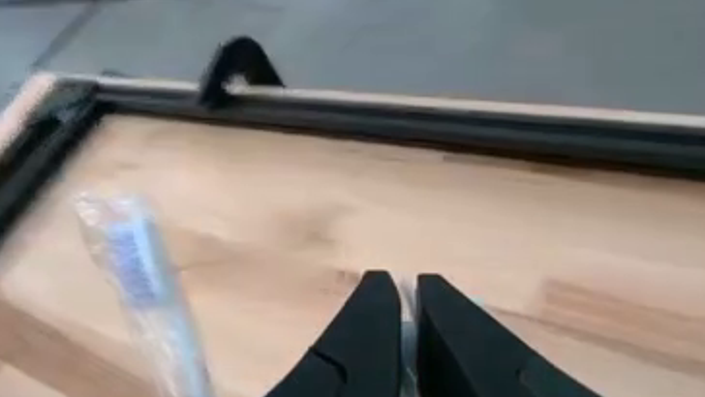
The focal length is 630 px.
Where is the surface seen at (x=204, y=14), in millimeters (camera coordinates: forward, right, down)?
(2551, -606, -754)

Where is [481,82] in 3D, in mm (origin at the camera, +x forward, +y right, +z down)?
(1723, 353, -319)

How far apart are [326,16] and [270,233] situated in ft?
6.306

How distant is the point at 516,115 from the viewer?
37.2cm

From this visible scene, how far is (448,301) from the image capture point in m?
0.092

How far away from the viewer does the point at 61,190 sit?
53.4 centimetres

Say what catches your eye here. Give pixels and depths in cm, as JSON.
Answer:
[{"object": "black frame rail", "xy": [502, 122], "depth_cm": 37.3}]

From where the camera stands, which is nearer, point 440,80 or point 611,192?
point 611,192

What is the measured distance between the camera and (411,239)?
36.6cm

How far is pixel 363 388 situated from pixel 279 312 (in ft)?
1.013

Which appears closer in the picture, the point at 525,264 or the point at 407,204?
the point at 525,264

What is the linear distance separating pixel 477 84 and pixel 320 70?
1.805 ft

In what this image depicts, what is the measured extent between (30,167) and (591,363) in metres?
0.483

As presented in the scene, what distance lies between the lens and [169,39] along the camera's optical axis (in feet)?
8.270

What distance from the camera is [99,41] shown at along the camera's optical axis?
2.742 meters

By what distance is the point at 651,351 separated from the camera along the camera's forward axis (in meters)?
0.279

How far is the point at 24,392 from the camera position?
40.4 cm
